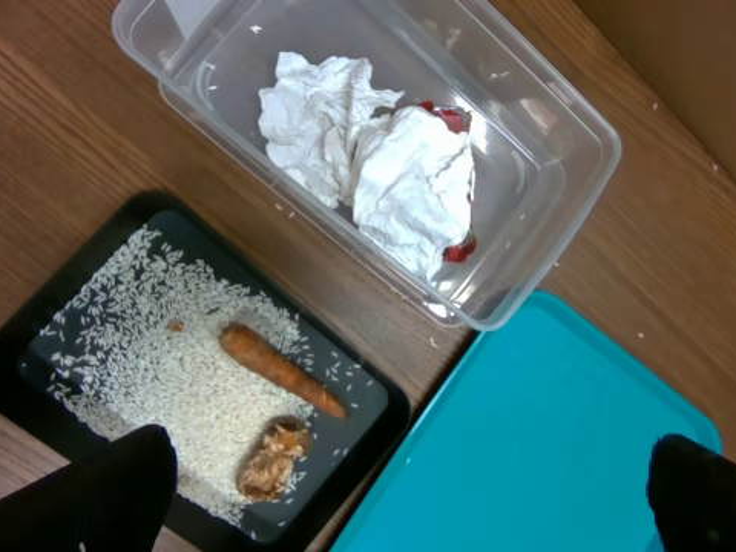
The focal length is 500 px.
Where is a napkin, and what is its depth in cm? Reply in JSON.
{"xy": [384, 170], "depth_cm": 37.9}
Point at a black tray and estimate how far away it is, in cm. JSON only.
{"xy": [14, 328], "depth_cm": 36.2}
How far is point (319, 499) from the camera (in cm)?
41.9
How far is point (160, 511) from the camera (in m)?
0.091
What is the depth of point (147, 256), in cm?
38.6
